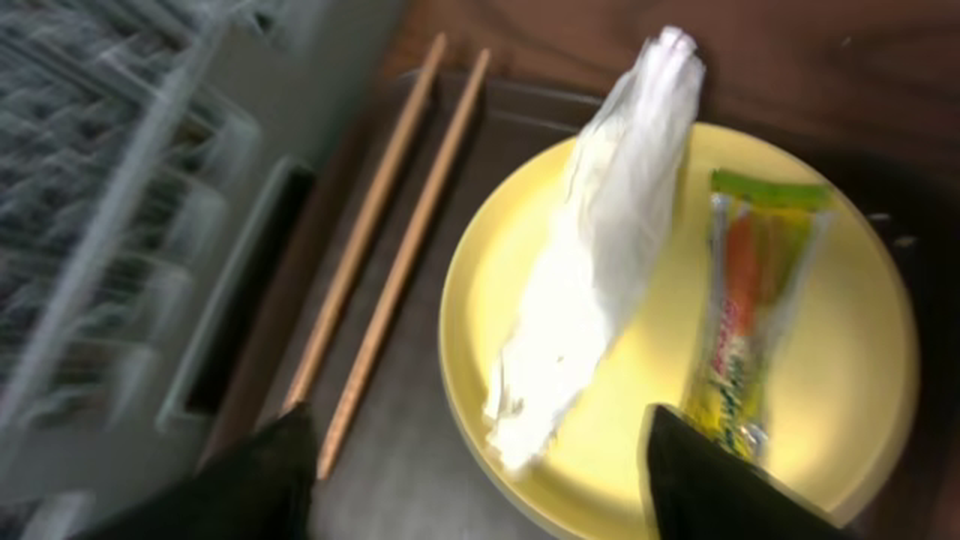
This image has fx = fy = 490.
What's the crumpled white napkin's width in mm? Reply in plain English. Approximately 48 mm.
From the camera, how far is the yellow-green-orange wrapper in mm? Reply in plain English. Close to 198 mm.
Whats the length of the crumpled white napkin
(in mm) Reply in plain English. I'd guess 206 mm.
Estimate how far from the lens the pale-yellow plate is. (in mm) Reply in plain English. 189 mm.
